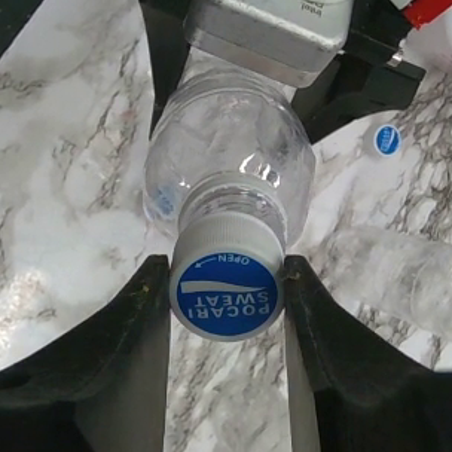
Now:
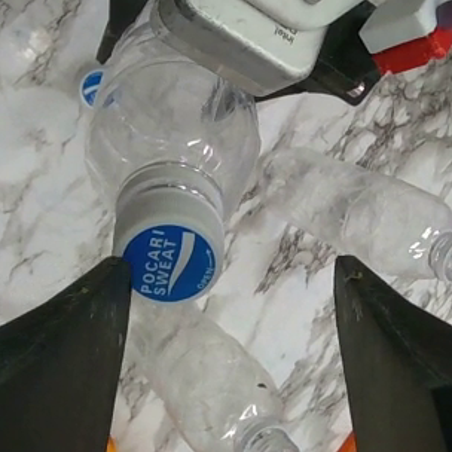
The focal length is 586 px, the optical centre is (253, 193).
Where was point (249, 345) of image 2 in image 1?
hidden
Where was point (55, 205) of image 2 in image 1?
hidden
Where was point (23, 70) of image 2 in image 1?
[92, 197]
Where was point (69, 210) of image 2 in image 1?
hidden
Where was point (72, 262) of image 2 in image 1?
hidden
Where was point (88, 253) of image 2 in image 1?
[171, 357]
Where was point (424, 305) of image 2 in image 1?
out of view
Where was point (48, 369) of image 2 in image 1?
on the gripper
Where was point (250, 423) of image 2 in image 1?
out of view
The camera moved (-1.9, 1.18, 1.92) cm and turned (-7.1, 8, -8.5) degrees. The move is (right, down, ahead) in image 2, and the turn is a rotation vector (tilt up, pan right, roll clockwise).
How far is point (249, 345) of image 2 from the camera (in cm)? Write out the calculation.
In image 1: hidden, so can't triangulate
Depth ~ 54.0 cm
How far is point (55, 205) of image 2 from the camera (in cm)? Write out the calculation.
In image 1: hidden, so can't triangulate
Depth ~ 41.5 cm
